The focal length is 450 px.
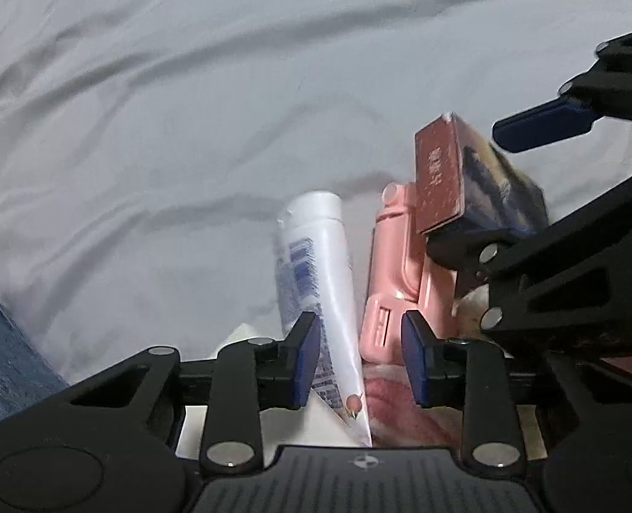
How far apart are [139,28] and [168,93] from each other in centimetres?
7.4

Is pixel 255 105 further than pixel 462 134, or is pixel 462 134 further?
pixel 255 105

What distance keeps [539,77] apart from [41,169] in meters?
0.340

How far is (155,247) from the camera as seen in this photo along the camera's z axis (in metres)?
0.229

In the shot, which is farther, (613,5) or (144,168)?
(613,5)

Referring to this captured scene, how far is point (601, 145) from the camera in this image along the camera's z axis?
255mm

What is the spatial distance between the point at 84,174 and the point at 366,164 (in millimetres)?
167

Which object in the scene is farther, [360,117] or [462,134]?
[360,117]

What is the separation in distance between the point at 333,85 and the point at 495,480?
0.251m

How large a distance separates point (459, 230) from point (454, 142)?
0.042 m

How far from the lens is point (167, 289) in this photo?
22.2cm

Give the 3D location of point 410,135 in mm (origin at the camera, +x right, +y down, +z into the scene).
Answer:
(54, -70, 254)

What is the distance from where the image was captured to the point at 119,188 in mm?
240

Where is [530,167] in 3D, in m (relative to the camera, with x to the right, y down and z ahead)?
(0.129, -0.053, 0.249)

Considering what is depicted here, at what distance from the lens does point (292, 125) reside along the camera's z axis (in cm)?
25.6

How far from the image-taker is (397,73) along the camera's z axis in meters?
0.272

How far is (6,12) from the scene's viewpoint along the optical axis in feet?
0.952

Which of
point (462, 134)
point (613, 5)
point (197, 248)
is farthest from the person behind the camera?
point (613, 5)

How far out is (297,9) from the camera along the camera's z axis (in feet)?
0.951

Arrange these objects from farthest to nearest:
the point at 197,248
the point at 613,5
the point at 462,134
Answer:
the point at 613,5
the point at 197,248
the point at 462,134

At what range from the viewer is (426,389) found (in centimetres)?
9.7

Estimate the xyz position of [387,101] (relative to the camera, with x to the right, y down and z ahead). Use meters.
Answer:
(0.043, -0.094, 0.263)

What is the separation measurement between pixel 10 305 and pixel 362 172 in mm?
215
